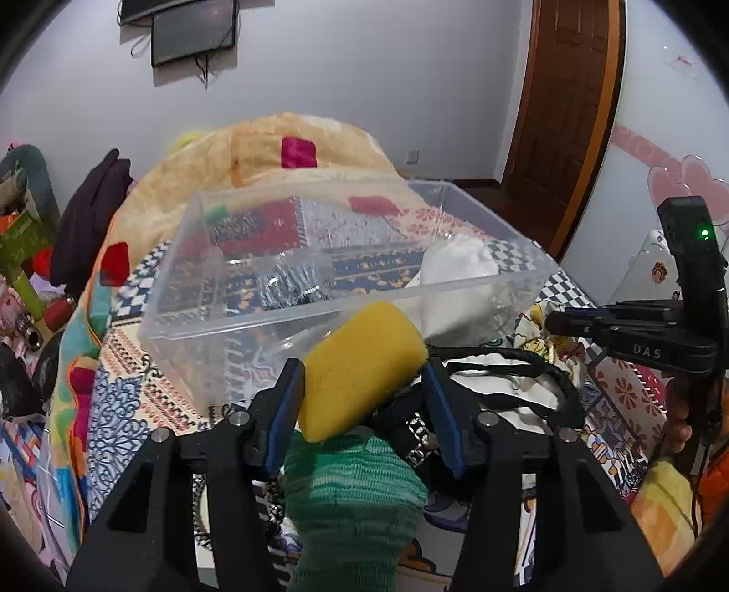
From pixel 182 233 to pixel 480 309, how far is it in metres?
0.197

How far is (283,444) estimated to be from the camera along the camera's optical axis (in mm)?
76

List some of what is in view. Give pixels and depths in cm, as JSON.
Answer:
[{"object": "yellow sponge", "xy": [359, 369], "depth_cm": 10.9}]

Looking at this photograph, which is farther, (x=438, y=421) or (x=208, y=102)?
(x=208, y=102)

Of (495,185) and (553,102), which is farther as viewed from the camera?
(495,185)

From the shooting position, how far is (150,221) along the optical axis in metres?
0.430

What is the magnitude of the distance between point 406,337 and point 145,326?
0.364 ft

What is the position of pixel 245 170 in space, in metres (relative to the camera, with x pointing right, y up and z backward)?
(-0.255, 0.265, -0.519)

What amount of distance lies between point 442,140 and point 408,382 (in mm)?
1914

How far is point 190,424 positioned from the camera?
0.438 ft

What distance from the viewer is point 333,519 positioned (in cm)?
8.8

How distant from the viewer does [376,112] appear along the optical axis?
1.337 meters

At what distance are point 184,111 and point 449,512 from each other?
1549mm

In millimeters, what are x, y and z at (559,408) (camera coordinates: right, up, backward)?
(105, -62, -115)

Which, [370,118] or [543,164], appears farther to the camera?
[543,164]

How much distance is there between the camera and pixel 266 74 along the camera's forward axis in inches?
37.91

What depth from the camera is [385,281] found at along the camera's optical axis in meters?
0.251

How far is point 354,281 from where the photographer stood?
0.246 m
